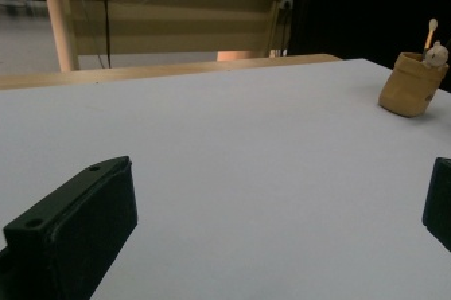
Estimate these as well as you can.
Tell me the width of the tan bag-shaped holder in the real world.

About 2.4 in.

